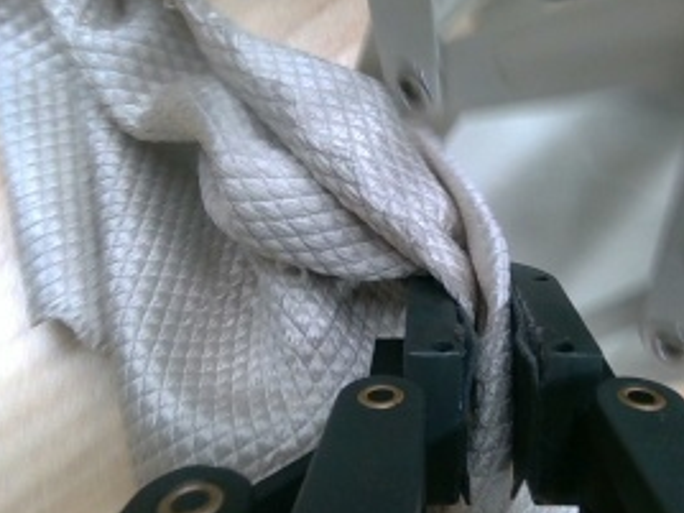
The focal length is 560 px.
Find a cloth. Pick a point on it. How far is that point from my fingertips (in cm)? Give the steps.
Where the fingertips would meet: at (471, 315), depth ≈ 11.4 cm
Cloth: at (233, 195), depth ≈ 9.3 cm
Forward = object depth - fingertip depth = 9.3 - 11.4 = -2.1 cm
Right of the fingertips ≈ -4.1 cm
Down from the fingertips ≈ -2.1 cm
Distance = √(forward² + right² + down²) = √((-2.1)² + (-4.1)² + (-2.1)²) = 5.1 cm
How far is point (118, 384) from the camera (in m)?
0.094
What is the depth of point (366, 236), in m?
0.099
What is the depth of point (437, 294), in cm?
9.4
